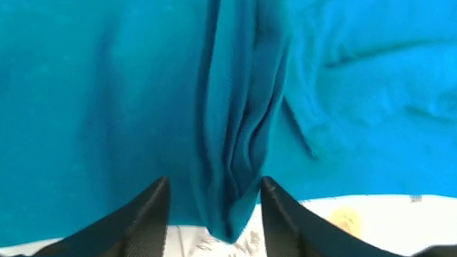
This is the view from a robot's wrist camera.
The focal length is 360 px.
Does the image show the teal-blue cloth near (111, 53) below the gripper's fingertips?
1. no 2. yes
1
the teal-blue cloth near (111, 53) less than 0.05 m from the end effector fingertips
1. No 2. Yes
1
